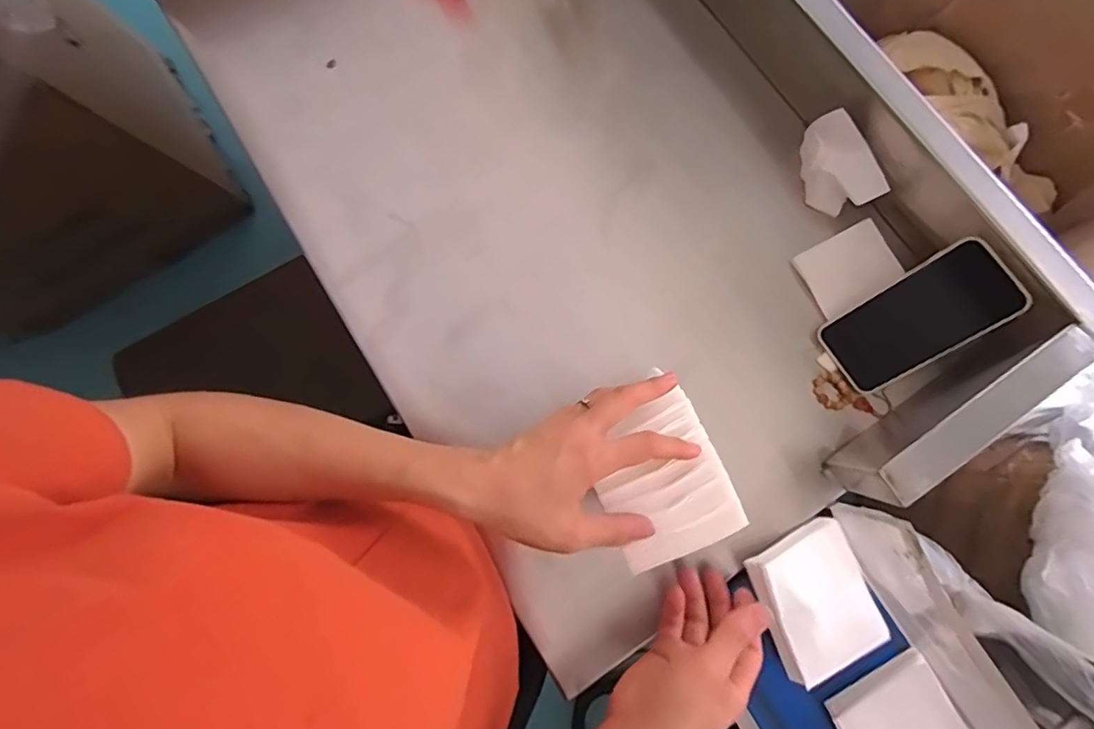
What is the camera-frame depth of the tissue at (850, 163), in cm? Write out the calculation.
Edge pixels: (819, 117), (863, 205)
True size parallel to the image plane ~ 9.2 cm
Apparent size = sqrt((863 - 819)**2 + (205 - 117)**2) = 98 px
Focal length ~ 550 px
Depth = focal length * true size / apparent size = 550 * 9.2 / 98 = 51.6 cm
